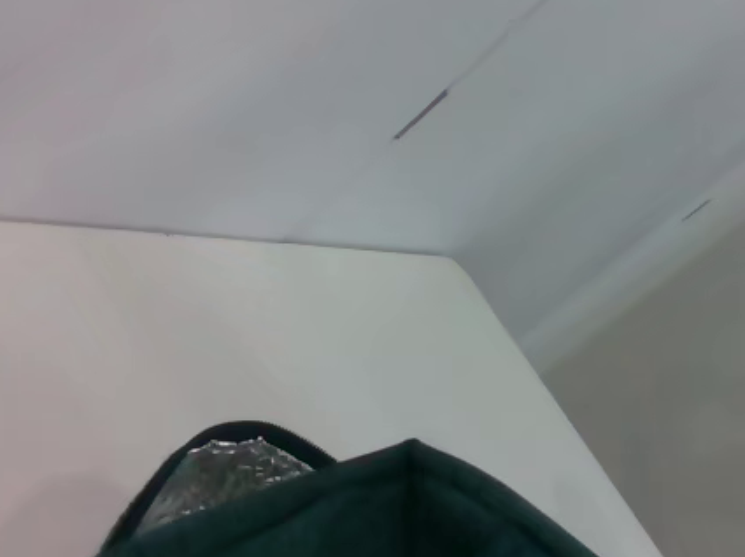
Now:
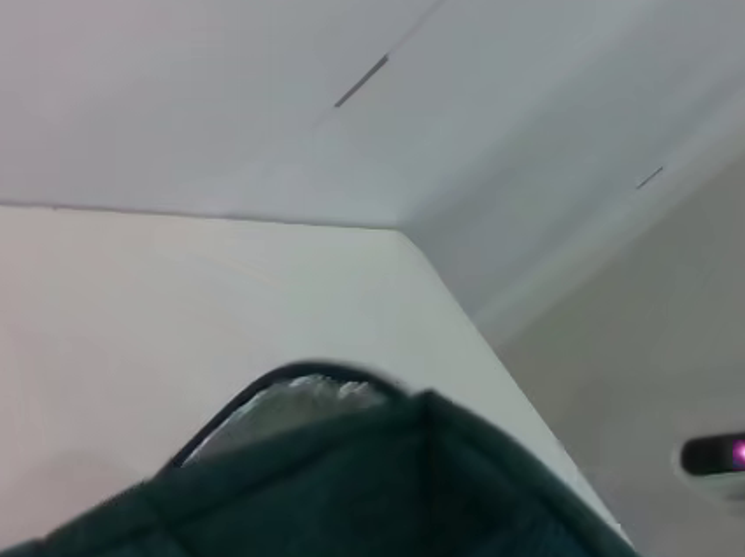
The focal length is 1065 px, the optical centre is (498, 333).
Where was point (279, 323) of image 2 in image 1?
[333, 346]
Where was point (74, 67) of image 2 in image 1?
[152, 101]
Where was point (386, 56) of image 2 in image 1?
[446, 91]
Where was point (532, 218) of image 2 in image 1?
[577, 245]
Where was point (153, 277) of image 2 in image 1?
[215, 300]
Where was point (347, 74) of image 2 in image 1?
[406, 107]
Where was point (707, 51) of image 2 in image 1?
out of view
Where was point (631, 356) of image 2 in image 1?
[672, 384]
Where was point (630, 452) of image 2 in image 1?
[668, 480]
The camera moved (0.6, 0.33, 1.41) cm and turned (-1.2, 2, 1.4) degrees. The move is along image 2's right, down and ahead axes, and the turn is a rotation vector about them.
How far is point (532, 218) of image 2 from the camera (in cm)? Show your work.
Match in image 1: (577, 245)
Lens distortion: small
With the camera's turn undone = (577, 245) rotated by (1.2, -2, -1.4) degrees = (537, 221)
Shift in x = 537 − 532 = 5 px, too small to triangulate
Depth by eye ≈ 108.5 cm
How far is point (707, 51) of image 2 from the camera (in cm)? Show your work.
Match in image 1: out of view, so can't triangulate
Depth by eye ≈ 94.9 cm
